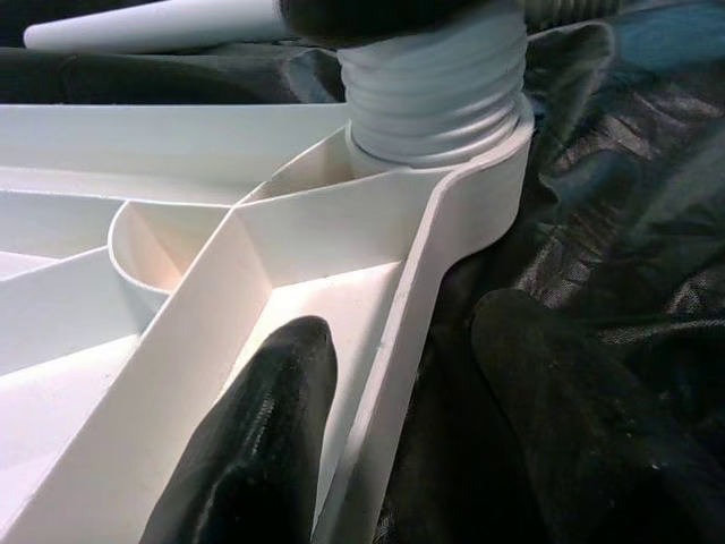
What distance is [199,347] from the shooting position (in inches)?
5.08

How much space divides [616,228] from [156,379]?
0.141 m

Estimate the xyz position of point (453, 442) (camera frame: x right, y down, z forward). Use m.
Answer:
(0.019, 0.038, 0.103)

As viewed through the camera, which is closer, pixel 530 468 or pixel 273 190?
pixel 530 468

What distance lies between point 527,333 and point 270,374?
0.147 feet

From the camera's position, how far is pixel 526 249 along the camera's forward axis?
0.473 feet

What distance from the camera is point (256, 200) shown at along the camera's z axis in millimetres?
155

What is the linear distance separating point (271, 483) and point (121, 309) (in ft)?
0.406

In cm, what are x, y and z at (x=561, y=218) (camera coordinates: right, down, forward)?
(6.3, -1.8, 15.0)

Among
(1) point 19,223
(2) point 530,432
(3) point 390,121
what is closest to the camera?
(2) point 530,432

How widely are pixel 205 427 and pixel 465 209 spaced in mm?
96

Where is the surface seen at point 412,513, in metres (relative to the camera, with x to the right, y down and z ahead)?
(0.009, 0.050, 0.095)

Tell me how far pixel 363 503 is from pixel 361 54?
103mm

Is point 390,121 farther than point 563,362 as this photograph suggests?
Yes

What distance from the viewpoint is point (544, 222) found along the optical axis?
15.0cm

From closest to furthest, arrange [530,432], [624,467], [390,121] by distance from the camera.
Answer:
[624,467]
[530,432]
[390,121]

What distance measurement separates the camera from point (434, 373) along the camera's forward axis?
124 millimetres

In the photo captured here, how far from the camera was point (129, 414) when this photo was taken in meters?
0.105

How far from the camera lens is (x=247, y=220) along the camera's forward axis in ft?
0.502

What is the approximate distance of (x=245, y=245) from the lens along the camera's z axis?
15.5cm

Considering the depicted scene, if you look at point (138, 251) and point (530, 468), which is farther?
point (138, 251)

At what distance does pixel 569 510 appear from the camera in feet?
0.219
